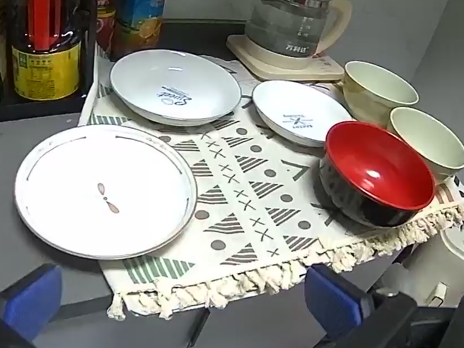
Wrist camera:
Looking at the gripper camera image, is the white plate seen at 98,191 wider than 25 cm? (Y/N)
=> N
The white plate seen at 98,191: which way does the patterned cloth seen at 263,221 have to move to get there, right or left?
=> left
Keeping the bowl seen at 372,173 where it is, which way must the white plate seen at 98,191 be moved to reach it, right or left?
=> right
